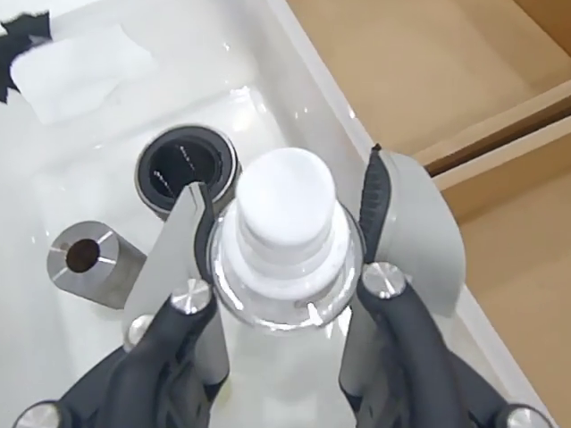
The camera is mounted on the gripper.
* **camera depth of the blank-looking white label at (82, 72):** 248 millimeters
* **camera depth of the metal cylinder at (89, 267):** 226 millimeters
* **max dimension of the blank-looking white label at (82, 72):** 74 millimeters
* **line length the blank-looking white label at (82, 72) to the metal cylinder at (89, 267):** 113 millimeters
